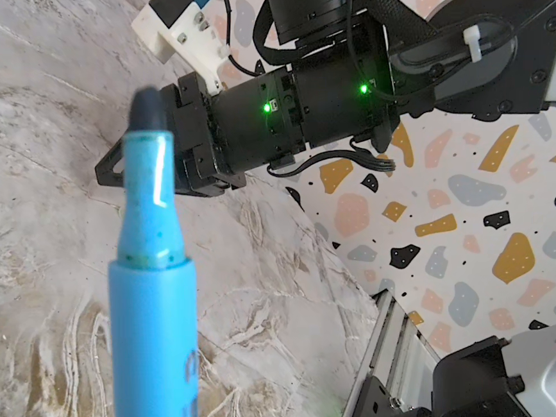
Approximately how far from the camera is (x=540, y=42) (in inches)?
10.56

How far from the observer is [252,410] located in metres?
0.349

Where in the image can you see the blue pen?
[155,346]

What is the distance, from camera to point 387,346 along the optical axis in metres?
0.611

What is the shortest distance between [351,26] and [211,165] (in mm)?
111

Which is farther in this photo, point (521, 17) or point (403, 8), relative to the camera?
point (403, 8)

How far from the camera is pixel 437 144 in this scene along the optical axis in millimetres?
666

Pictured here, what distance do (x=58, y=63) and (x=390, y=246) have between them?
0.518m

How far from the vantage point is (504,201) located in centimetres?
65.9

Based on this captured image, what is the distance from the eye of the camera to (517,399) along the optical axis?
34.4 cm

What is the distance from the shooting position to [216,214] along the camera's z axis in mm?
477

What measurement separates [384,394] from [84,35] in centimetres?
51.1

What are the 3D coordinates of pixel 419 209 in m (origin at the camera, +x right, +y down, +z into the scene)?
(0.188, 0.007, 0.689)

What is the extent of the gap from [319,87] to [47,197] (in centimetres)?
20.9

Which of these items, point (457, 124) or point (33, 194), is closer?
point (33, 194)

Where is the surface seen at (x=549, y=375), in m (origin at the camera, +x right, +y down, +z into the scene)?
(0.177, 0.109, 0.338)

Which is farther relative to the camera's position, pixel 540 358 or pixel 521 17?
pixel 540 358

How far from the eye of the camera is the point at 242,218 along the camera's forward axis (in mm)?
514
